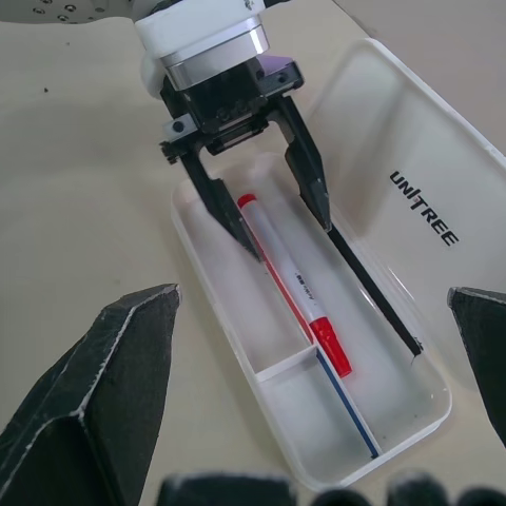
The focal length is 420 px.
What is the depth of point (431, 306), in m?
0.217
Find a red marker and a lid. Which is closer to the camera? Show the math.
Red marker: pixel (283, 269), depth ~ 24.0 cm
Lid: pixel (426, 195), depth ~ 21.4 cm
Depths: 21.4 < 24.0
Closer to the camera: lid
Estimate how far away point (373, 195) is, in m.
0.239
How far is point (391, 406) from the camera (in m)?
0.210
